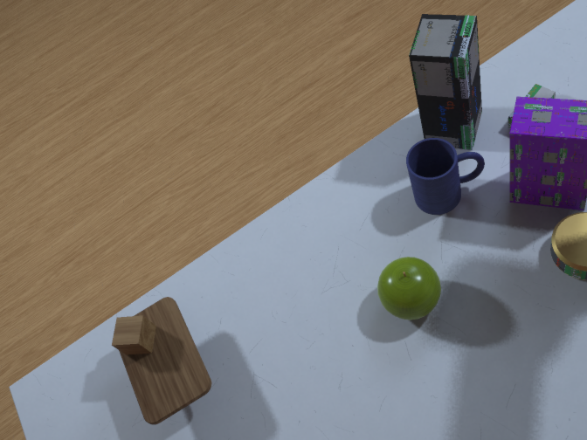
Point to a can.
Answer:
(586, 245)

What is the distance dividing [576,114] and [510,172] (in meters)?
0.115

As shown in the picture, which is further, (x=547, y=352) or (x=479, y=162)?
(x=479, y=162)

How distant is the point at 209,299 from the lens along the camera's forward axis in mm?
979

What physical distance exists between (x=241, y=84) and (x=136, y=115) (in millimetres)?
359

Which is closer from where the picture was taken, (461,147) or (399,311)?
(399,311)

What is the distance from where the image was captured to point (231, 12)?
225.1cm

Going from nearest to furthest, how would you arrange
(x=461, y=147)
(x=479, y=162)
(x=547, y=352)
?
(x=547, y=352) < (x=479, y=162) < (x=461, y=147)

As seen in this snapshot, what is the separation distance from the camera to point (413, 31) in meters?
1.978

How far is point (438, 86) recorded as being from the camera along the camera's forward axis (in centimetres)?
87.9

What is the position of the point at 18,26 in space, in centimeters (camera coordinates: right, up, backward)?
(-105.9, 74.6, -255.4)

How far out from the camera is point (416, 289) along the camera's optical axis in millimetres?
819

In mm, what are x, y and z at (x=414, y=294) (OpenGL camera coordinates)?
(152, -94, -819)

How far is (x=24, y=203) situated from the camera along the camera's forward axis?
2.071m

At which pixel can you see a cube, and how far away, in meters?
(134, 335), 0.864 meters

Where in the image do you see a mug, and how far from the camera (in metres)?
(435, 164), 0.947 metres

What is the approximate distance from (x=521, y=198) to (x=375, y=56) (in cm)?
116.7

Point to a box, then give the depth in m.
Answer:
(447, 78), 0.858 m

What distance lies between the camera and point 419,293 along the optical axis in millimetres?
819

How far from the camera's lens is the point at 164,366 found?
2.866ft

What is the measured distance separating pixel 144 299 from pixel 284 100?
1.103 meters
